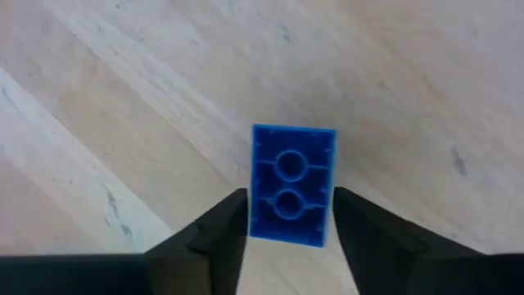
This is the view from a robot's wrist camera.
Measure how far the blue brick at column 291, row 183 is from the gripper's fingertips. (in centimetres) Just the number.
1.1
